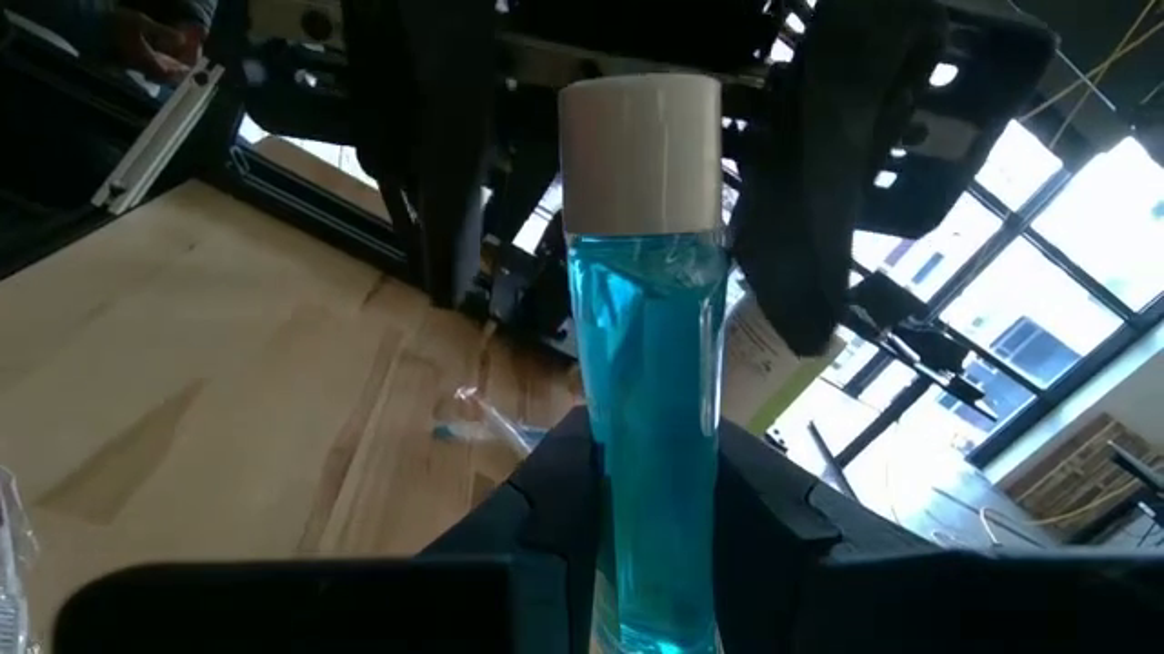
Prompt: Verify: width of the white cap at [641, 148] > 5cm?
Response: No.

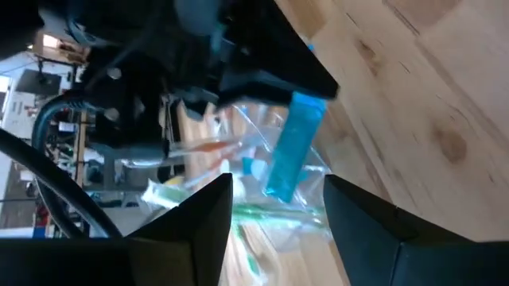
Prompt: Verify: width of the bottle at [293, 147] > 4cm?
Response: No.

